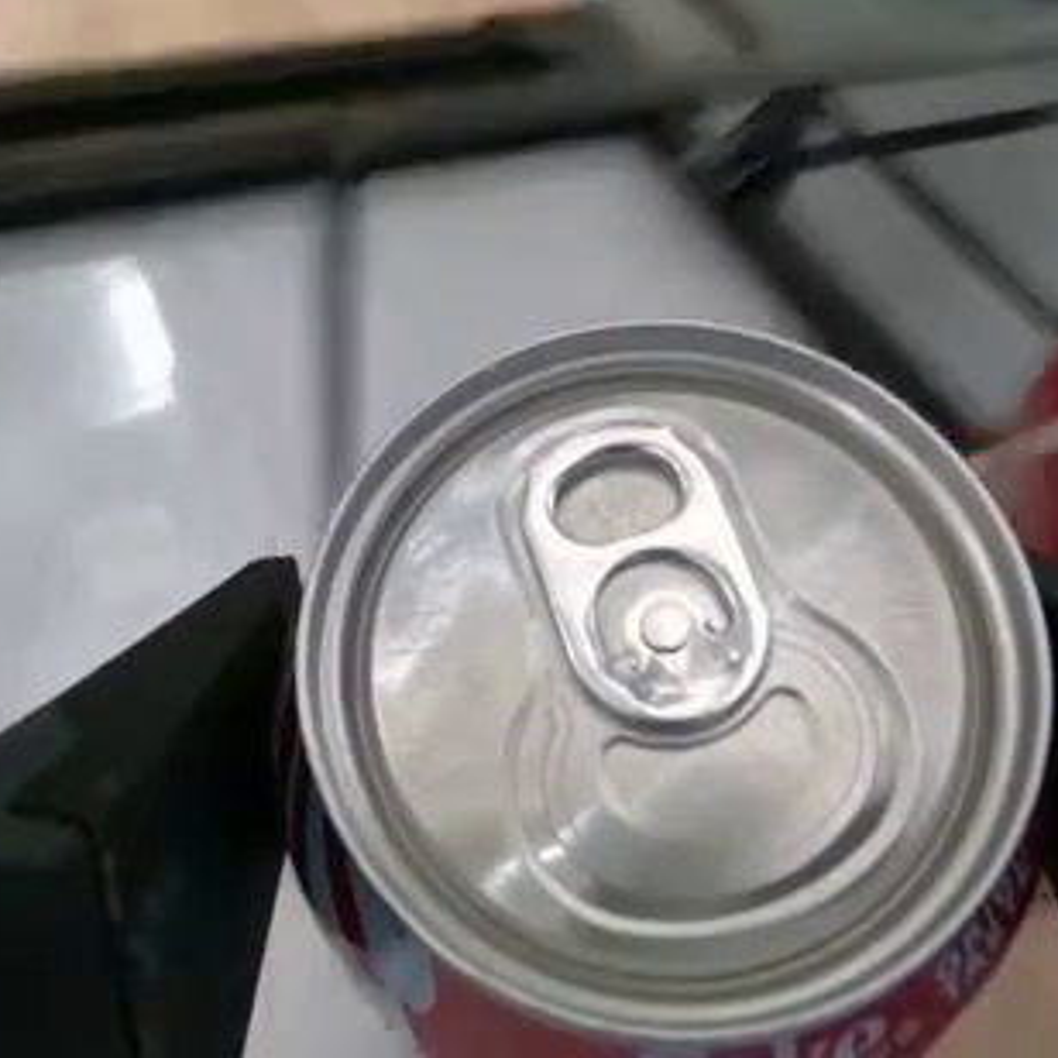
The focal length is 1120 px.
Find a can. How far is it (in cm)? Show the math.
Location: (674, 674)
Edge pixels: (297, 692), (1049, 692)
Size in pixels = 1049 - 297 = 752 px
True size ~ 5.6 cm
Distance from the camera = focal length * true size / size in pixels = 1120 * 5.6 / 752 = 8.3 cm
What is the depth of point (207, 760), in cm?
7.8
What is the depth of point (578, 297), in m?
0.402
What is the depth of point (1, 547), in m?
0.300
